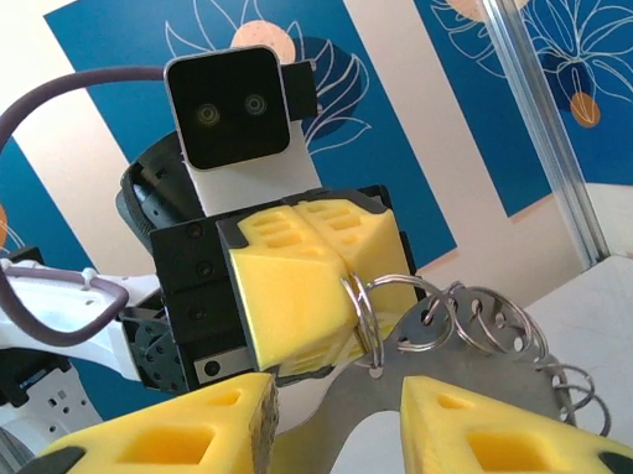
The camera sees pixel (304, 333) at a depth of 116 millimetres.
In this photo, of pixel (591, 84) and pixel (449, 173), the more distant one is pixel (449, 173).
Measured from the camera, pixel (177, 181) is 250 millimetres away.
